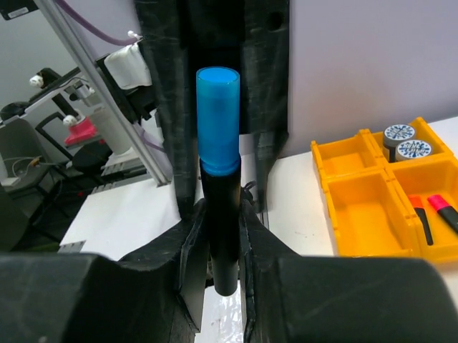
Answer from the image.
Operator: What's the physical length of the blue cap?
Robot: ~3.9 centimetres
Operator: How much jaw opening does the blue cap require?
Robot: ~1.5 centimetres
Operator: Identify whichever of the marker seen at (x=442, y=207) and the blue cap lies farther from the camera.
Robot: the marker
